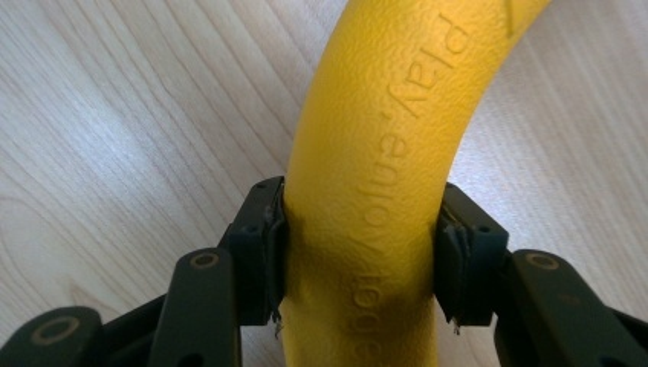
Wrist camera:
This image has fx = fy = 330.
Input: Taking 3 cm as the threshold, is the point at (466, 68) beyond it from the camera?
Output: yes
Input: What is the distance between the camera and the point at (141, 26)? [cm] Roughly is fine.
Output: ~11 cm
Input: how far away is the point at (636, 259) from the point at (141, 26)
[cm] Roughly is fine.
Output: ~19 cm
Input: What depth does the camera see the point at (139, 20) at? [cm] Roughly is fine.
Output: ~11 cm
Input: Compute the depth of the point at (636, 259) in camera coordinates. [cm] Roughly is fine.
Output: ~12 cm
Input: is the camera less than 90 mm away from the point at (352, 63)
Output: yes
